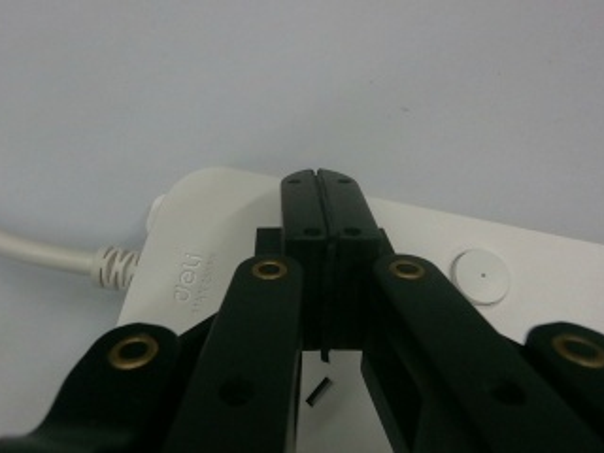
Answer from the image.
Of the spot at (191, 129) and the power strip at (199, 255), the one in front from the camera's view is the power strip at (199, 255).
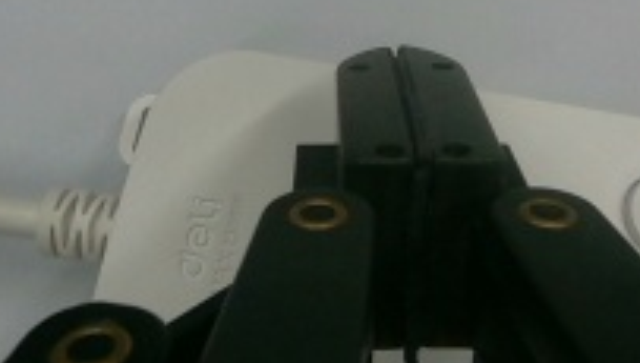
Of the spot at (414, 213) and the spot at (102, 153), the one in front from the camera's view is the spot at (414, 213).
